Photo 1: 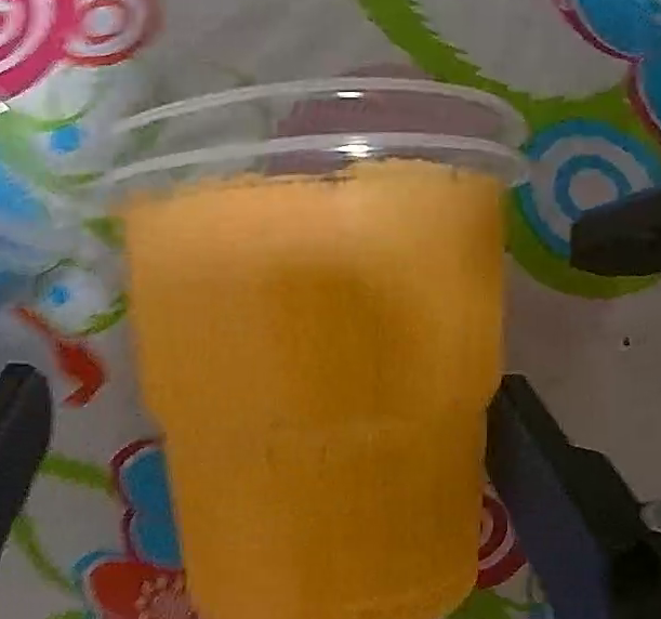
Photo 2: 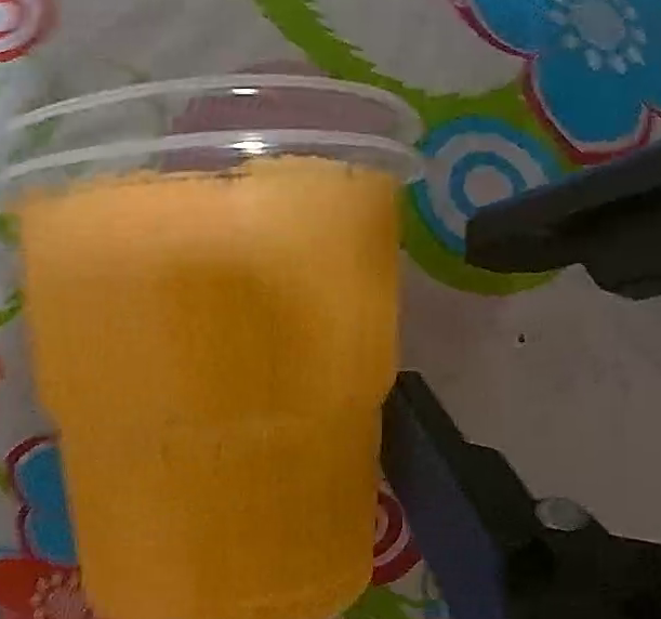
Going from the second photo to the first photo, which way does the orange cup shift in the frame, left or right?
right
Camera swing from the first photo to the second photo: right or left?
right
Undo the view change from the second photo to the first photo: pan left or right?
right
